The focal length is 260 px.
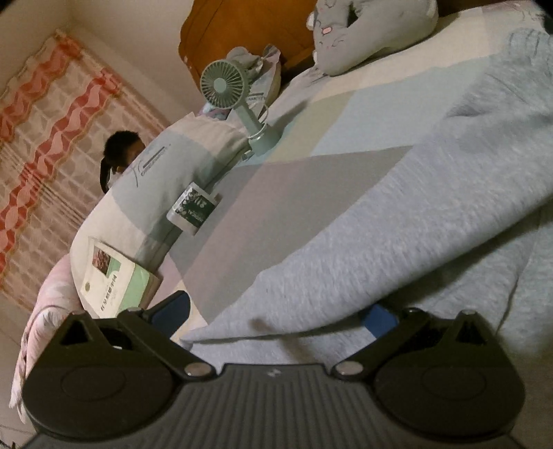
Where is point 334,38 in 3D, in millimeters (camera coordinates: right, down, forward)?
(136, -436, 444)

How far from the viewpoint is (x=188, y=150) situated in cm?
56.5

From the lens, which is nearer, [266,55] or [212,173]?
[212,173]

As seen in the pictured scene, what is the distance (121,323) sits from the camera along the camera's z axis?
77 millimetres

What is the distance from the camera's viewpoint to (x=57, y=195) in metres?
1.642

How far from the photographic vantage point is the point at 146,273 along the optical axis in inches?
18.87

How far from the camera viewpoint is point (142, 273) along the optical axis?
481 millimetres

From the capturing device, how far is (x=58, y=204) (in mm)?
1654

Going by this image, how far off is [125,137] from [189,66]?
654 mm

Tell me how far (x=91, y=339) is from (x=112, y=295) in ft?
1.751

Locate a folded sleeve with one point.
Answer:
(397,221)

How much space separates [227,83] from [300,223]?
34.5cm

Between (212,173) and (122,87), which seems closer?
(212,173)

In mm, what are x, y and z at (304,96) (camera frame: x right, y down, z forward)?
(75, -328, 555)

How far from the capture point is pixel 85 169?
1.757m

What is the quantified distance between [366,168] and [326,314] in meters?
0.165

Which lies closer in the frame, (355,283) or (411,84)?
(355,283)

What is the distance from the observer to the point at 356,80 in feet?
1.307
